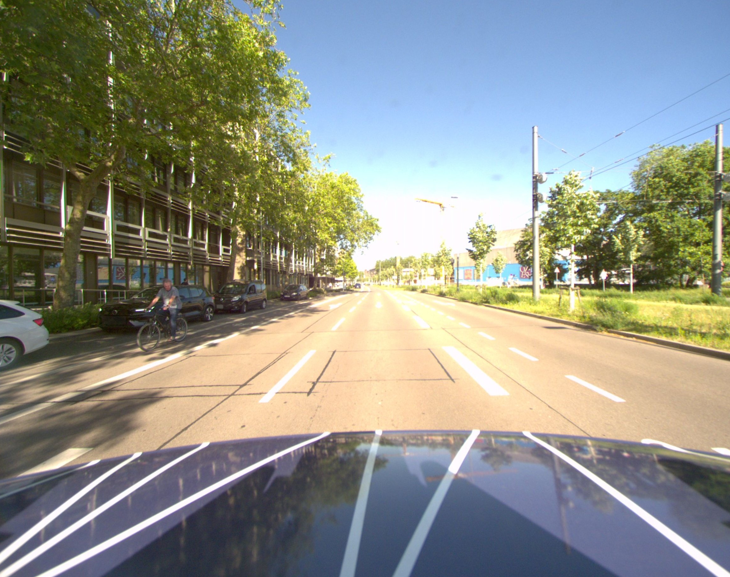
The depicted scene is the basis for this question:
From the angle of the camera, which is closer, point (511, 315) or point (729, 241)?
point (511, 315)

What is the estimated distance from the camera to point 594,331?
7865 mm

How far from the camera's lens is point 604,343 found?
22.8 ft

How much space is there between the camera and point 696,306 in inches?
539

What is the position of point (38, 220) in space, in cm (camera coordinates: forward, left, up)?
(1533, 1631, 341)

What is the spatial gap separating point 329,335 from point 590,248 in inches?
1983

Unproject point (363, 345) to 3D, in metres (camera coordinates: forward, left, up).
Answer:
(7.74, 0.01, -1.53)

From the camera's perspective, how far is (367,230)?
127 feet

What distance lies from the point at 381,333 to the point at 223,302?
31.6 feet

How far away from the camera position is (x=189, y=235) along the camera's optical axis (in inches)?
1154

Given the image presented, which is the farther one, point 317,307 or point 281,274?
point 281,274

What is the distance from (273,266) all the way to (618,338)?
36249 millimetres

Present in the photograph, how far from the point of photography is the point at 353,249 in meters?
40.0

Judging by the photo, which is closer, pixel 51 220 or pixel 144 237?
pixel 51 220

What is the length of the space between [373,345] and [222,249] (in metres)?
27.8

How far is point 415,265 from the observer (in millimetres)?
49626

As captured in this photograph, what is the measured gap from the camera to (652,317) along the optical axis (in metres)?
10.2

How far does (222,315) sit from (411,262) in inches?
1446

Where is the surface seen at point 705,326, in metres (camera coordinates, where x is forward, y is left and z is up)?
(8.03, -10.11, -1.14)

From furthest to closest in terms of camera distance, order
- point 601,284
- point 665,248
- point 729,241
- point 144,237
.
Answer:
point 601,284, point 665,248, point 729,241, point 144,237

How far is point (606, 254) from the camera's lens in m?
42.8

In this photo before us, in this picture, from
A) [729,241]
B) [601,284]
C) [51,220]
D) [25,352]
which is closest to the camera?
[25,352]

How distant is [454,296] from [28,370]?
23.5 m
